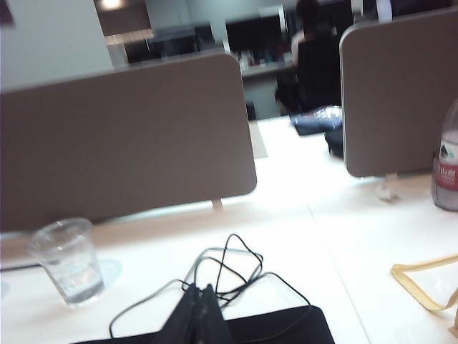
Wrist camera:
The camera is 36.4 cm above the tabletop.
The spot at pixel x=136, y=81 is 30.9 cm above the tabletop.
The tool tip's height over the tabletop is 29.5 cm.
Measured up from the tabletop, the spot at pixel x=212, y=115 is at 21.8 cm.
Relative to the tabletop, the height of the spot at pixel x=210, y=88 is 27.2 cm.
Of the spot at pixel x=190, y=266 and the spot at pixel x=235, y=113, the spot at pixel x=235, y=113 is higher.
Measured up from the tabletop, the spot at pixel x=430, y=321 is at 0.0 cm.
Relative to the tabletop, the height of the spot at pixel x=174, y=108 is 24.5 cm.
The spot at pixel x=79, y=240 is 11.3 cm above the tabletop.
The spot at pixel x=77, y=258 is 8.5 cm above the tabletop.
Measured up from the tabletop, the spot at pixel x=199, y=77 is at 29.6 cm.
